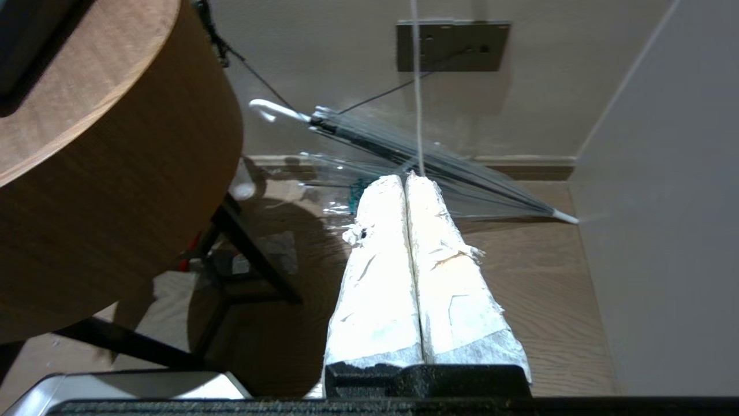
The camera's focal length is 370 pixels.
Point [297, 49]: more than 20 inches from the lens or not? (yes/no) yes
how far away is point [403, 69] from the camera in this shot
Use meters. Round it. 0.65
